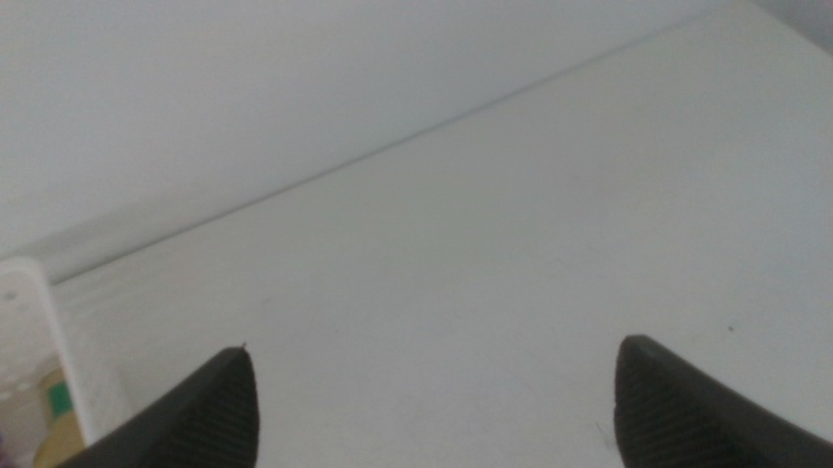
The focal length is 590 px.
Q: Quick check: fingertips to the bottle at column 61, row 443, along the approach axis, how far? Roughly is fine. Reply in plain English.
A: 25 centimetres from the fingertips.
Q: Based on this wrist cam shot, is the bottle at column 61, row 443 left of where the TCP is now?
A: Yes.
Q: Where is the bottle at column 61, row 443 vertically relative to where my hand is pointing, in the wrist camera image? Roughly is fine. Reply in plain English.
A: About 23 centimetres down.
